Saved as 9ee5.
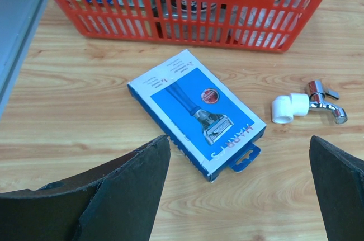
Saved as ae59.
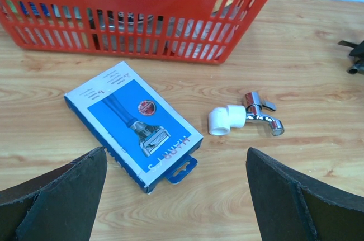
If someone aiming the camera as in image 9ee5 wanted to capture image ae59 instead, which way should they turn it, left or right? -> Right.
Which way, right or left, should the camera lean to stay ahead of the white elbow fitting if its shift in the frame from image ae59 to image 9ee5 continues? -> Right.
